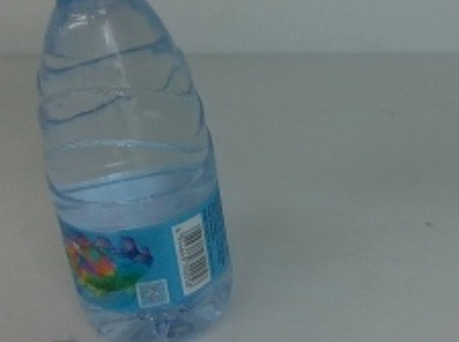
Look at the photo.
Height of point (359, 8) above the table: 1.2 inches
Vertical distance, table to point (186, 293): 1.1 inches
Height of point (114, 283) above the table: 1.5 inches
